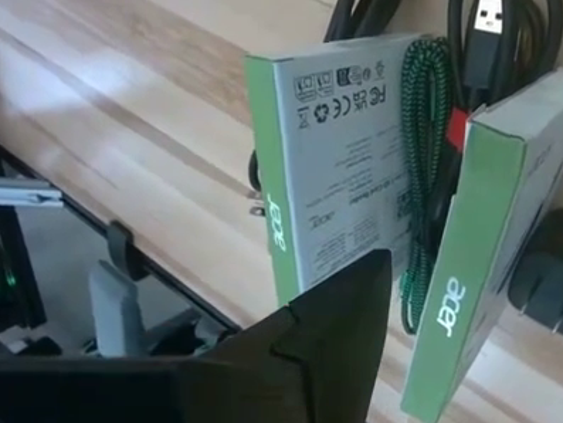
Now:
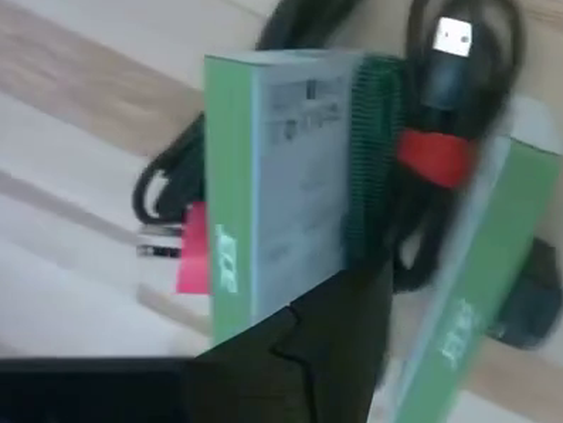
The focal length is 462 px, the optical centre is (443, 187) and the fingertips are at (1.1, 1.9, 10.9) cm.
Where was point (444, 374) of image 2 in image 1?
[442, 341]
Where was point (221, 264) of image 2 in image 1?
[273, 226]
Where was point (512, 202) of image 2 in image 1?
[483, 183]
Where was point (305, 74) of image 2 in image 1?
[336, 64]
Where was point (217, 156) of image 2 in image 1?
[261, 138]
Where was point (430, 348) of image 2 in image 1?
[427, 319]
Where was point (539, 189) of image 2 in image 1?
[506, 172]
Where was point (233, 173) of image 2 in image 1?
[272, 152]
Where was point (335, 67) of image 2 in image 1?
[377, 54]
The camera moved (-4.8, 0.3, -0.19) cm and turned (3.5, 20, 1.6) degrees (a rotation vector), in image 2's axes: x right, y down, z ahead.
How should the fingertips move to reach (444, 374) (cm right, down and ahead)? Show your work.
In image 1: (442, 341)
Lens distortion: small
Without the rotation = (442, 341) rotated by (-3.5, -20, -1.6) degrees = (277, 387)
Shift in x = 277 - 444 = -167 px
Pixels from centre = 277 - 443 = -166 px
Depth = (focal length * move right - pixels from centre * move ahead) / shift = (462 * (-4.8) - (-166) * (-0.19)) / (-167) = (-2217.6 - 31.54) / (-167) = -2249.14 / (-167) = 13.5 cm
Right of the camera = (x - centre x) * depth / focal length = (444 - 443) * 13.5 / 462 = 0.0 cm
Down from the camera = (y - centre y) * depth / focal length = (374 - 187) * 13.5 / 462 = 5.5 cm
Offset = (right, down, depth) - fingertips = (0.0, 5.5, 13.5) - (1.1, 1.9, 10.9) = (-1.1, 3.6, 2.6) cm
Would closing now pinch that exact spot? no
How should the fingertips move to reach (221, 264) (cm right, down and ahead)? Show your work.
In image 1: (273, 226)
Lens distortion: small
Without the rotation = (273, 226) rotated by (-3.5, -20, -1.6) degrees = (52, 276)
Shift in x = 52 - 221 = -169 px
Pixels from centre = 52 - 443 = -391 px
Depth = (focal length * move right - pixels from centre * move ahead) / shift = (462 * (-4.8) - (-391) * (-0.19)) / (-169) = (-2217.6 - 74.29) / (-169) = -2291.89 / (-169) = 13.6 cm
Right of the camera = (x - centre x) * depth / focal length = (221 - 443) * 13.6 / 462 = -6.5 cm
Down from the camera = (y - centre y) * depth / focal length = (264 - 187) * 13.6 / 462 = 2.3 cm
Offset = (right, down, depth) - fingertips = (-6.5, 2.3, 13.6) - (1.1, 1.9, 10.9) = (-7.6, 0.4, 2.7) cm
Would closing now pinch that exact spot? no
